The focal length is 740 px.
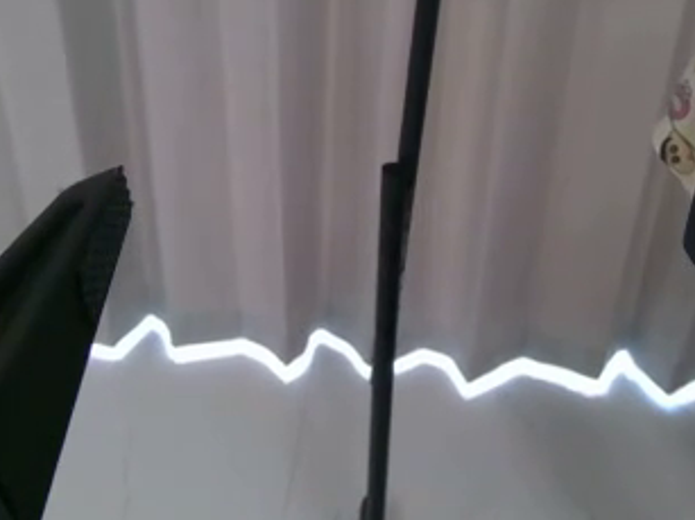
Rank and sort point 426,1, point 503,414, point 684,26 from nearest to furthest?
1. point 426,1
2. point 684,26
3. point 503,414

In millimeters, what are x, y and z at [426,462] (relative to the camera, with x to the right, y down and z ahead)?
(144, 364, 1364)

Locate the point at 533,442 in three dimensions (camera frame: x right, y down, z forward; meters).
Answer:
(0.349, 0.340, 1.410)

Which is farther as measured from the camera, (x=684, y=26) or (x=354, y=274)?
(x=354, y=274)

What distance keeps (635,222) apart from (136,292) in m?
0.97

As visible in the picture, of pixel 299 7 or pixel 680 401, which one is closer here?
pixel 299 7

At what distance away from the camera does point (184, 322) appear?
1.56 m

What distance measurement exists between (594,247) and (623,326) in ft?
0.67

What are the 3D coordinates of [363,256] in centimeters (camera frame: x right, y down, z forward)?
(3.3, -0.9, 146.6)

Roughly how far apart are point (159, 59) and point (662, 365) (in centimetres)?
109.7

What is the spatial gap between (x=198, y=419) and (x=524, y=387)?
25.21 inches

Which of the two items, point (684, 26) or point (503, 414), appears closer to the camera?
point (684, 26)

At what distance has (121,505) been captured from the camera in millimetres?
1261

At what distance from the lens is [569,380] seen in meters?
1.51

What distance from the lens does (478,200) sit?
52.76 inches

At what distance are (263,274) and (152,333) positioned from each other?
29.1cm

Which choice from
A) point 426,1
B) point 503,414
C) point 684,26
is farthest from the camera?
point 503,414

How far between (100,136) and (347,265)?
20.80 inches

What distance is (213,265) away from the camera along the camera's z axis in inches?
58.59

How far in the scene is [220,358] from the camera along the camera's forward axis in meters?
1.51

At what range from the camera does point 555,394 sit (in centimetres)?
149.2

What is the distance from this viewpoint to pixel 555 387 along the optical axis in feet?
4.92

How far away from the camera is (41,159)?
1344 millimetres
